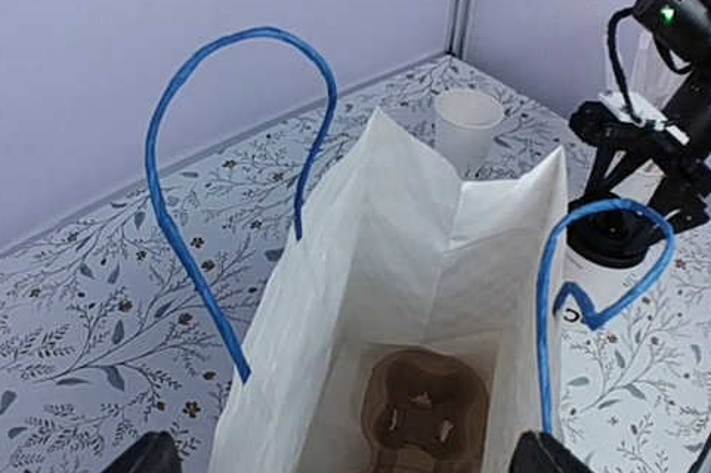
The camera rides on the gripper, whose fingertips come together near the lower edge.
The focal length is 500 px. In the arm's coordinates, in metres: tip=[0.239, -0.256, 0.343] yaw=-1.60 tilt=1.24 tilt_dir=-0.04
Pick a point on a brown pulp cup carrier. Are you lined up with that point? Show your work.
Brown pulp cup carrier: pixel (426, 402)
Going straight down, the gripper lands: below the image
Error right in the image: about 0.086 m
Error up in the image: about 0.159 m
Image right, in the arm's axes = (cos(yaw), sin(yaw)) = (cos(-1.60), sin(-1.60)) = (-0.029, -1.000)
Image up, in the arm's axes = (-sin(yaw), cos(yaw)) = (1.000, -0.029)
Move = error right * image right + error up * image up = 0.086 * (-0.029, -1.000) + 0.159 * (1.000, -0.029) = (0.157, -0.091) m
Target = tip + move = (0.239, -0.256) + (0.157, -0.091) = (0.396, -0.347) m
Length of the move = sqrt(0.157^2 + (-0.091)^2) = 0.181 m
Lined up (within 0.02 m)? 0.181 >= 0.02, so no
